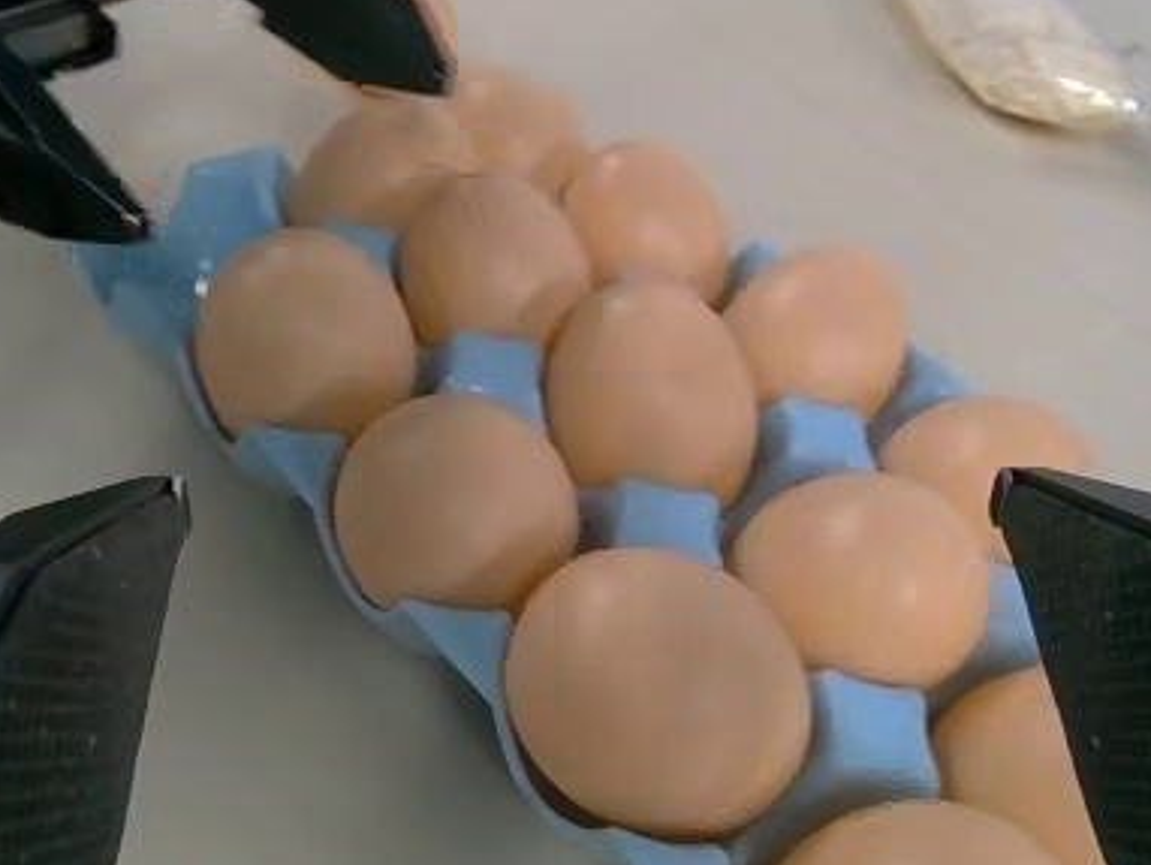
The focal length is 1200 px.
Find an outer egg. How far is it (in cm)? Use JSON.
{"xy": [302, 342], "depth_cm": 21.5}
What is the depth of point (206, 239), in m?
0.27
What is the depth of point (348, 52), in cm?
24.7
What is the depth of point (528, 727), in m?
0.17
